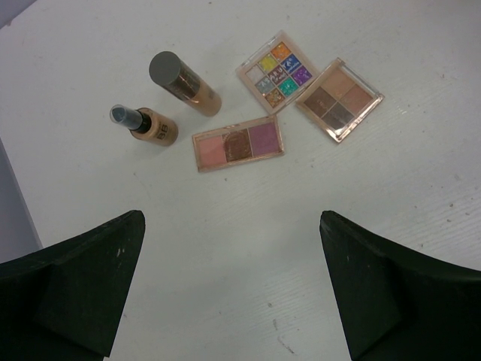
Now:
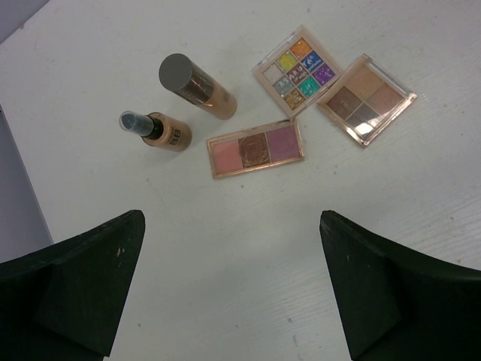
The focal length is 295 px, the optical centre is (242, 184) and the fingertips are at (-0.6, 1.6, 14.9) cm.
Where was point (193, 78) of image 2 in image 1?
[181, 74]
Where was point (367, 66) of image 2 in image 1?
[341, 69]
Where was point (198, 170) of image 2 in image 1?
[183, 164]
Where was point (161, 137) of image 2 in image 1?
[149, 131]
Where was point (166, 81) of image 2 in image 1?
[155, 76]
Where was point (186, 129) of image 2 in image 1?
[173, 125]
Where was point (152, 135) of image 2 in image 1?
[140, 129]
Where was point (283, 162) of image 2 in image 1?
[264, 156]
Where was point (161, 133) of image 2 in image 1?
[150, 127]
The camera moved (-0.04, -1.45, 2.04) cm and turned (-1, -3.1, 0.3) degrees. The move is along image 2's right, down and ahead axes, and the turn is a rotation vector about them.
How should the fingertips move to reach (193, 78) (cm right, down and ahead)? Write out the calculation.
Same point in image 1: (181, 74)
Lens distortion: small
Corrected for the turn = (181, 74) rotated by (1, 3.1, -0.3) degrees = (197, 69)
Disparity in y = 69 - 78 = -9 px, too small to triangulate
Depth by eye ≈ 23.1 cm
Right of the camera = (x - centre x) × depth / focal length = (193 - 242) × 23.1 / 295 = -3.8 cm
Down from the camera = (y - centre y) × depth / focal length = (78 - 184) × 23.1 / 295 = -8.3 cm
From the fingertips = (right, down, depth) - fingertips = (-3.8, -8.3, 23.1) - (-0.6, 1.6, 14.9) = (-3.2, -9.9, 8.2) cm
Between the fingers? no
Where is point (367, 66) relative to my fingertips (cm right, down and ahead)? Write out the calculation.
Same point in image 1: (341, 69)
Lens distortion: small
Corrected for the turn = (341, 69) rotated by (1, 3.1, -0.3) degrees = (359, 60)
Disparity in x = 359 - 367 = -8 px, too small to triangulate
Depth by eye ≈ 29.3 cm
Right of the camera ≈ 12.6 cm
Down from the camera ≈ -11.8 cm
From the fingertips = (right, down, depth) - fingertips = (12.6, -11.8, 29.3) - (-0.6, 1.6, 14.9) = (13.2, -13.4, 14.4) cm
Between the fingers? no
